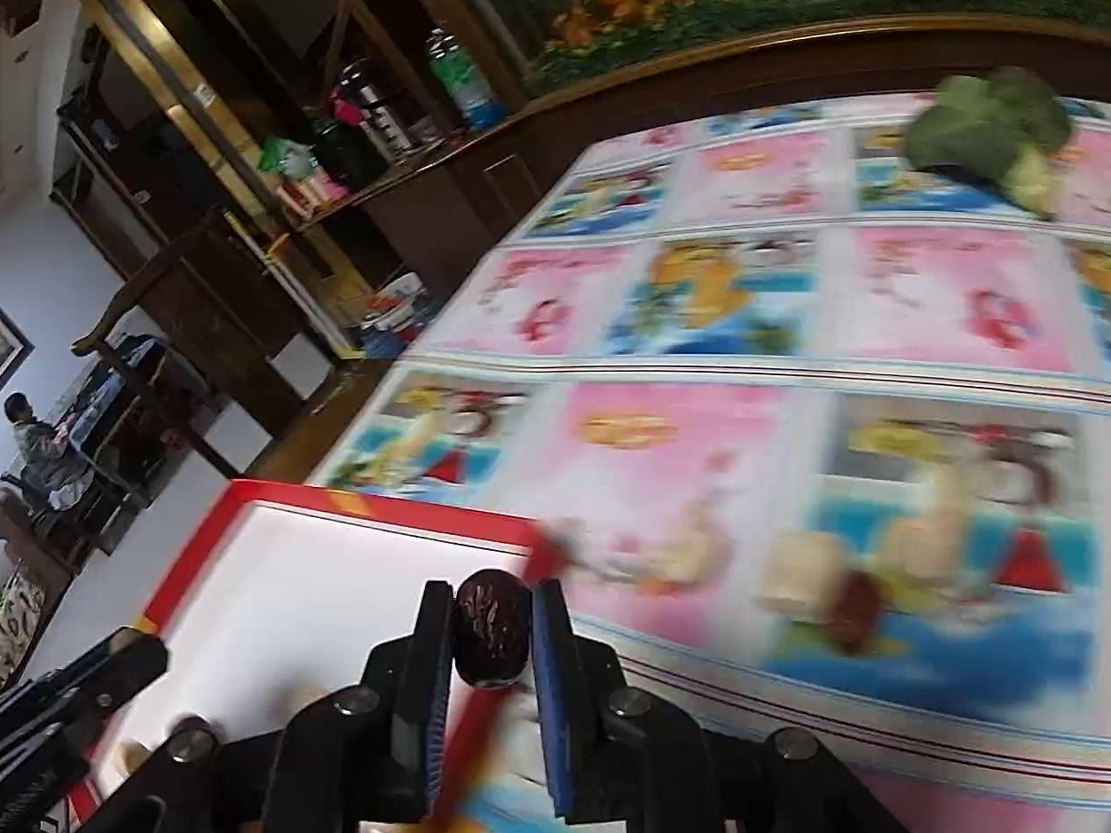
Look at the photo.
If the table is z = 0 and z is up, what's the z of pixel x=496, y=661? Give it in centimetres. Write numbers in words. Eight centimetres
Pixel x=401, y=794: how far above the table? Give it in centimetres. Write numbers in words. Twelve centimetres
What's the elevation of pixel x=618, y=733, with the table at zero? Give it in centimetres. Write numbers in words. Ten centimetres
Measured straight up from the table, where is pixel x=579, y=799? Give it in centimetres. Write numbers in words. Ten centimetres
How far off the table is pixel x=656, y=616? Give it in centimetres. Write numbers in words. Zero centimetres
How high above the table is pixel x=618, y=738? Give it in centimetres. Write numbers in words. Ten centimetres
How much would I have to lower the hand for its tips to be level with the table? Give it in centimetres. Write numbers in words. Eight centimetres
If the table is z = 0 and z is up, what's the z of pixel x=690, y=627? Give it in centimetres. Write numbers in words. Zero centimetres
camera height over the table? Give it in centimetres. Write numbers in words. Eighteen centimetres
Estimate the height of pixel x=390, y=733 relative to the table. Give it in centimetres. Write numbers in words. Eleven centimetres
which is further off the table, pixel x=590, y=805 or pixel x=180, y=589 Pixel x=590, y=805
